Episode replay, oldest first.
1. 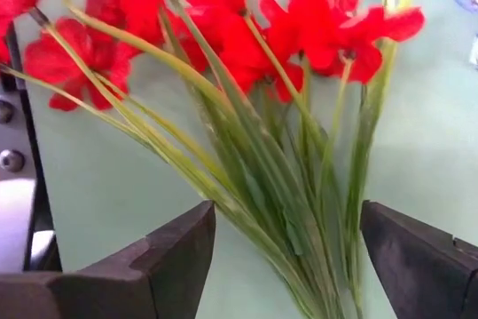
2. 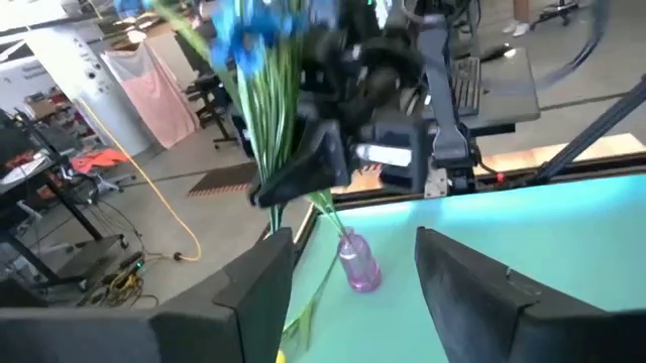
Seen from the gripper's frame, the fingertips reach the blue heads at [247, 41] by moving 2 in left, 3 in up and 4 in forward.
